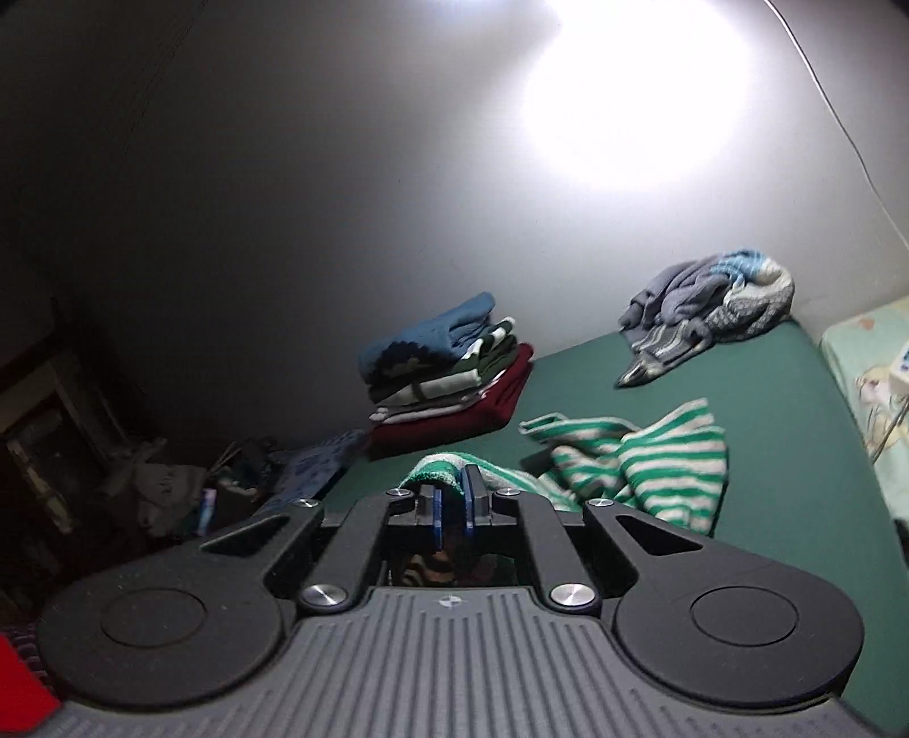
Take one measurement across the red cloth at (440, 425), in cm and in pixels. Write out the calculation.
Physical span ≈ 28.1 cm
Edges: (389, 455), (528, 376)
Apparent span = √((528 − 389)² + (455 − 376)²) = 160 px
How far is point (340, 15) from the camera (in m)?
0.602
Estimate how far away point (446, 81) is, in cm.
61.7
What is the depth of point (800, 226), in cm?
48.0
